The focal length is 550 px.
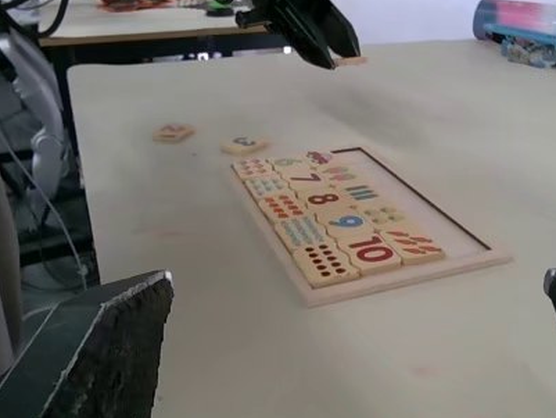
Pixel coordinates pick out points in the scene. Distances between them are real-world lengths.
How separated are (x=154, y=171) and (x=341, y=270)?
0.692 ft

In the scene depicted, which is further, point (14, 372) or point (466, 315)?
point (466, 315)

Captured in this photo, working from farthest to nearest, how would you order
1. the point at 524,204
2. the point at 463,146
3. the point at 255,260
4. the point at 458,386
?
the point at 463,146
the point at 524,204
the point at 255,260
the point at 458,386

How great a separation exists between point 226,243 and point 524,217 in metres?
0.200

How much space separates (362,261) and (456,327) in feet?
0.223

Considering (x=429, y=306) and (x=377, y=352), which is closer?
(x=377, y=352)

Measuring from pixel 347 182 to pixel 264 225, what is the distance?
8.4cm

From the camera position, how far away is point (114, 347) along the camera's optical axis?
7.5 centimetres

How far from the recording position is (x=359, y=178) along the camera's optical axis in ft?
1.349

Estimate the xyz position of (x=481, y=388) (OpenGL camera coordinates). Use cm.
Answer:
(8.8, -7.7, -22.3)

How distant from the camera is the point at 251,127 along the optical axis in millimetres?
534

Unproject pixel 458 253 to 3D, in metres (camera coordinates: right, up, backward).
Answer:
(0.108, -0.027, -0.319)

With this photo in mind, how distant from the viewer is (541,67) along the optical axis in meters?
0.741

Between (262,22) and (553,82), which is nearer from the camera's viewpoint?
(262,22)

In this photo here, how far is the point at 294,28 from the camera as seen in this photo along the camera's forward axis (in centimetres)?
47.3

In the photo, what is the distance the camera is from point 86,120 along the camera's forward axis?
1.905ft

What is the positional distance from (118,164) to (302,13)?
20.1cm

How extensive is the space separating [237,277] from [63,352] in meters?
0.244

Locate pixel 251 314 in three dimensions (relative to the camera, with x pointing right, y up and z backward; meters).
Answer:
(-0.013, -0.054, -0.277)

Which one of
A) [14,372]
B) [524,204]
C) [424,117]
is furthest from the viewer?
[424,117]

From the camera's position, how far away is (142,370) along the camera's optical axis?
8.5cm

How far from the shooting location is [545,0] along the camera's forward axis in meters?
1.069

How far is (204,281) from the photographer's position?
0.307m
